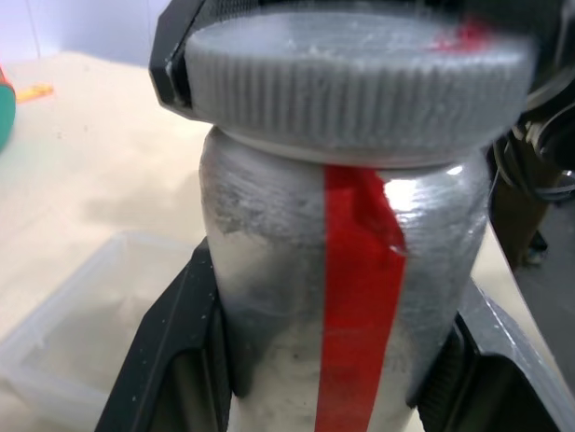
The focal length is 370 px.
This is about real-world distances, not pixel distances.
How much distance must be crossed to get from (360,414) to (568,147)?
259 mm

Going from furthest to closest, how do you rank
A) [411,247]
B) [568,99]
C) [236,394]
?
[568,99]
[236,394]
[411,247]

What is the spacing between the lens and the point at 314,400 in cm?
6.3

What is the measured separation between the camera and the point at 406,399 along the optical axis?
0.218ft

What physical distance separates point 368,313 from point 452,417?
1.12 inches

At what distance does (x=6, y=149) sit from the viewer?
37.9 centimetres

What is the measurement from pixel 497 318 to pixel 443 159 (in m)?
0.032

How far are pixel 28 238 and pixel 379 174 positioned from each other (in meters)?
0.307

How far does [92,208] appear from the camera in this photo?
12.52 inches

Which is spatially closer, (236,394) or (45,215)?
(236,394)

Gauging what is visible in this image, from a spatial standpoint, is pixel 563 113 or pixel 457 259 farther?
pixel 563 113

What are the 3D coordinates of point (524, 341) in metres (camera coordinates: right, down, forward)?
(0.040, 0.021, 0.061)

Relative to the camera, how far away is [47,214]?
304 mm

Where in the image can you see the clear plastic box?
(75, 336)

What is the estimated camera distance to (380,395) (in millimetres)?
63

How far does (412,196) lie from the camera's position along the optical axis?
0.053m

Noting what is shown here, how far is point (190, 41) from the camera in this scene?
2.24 inches

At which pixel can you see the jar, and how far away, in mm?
[269,270], 55 mm

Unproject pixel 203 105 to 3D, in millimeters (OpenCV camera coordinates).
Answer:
(-13, -17, 56)
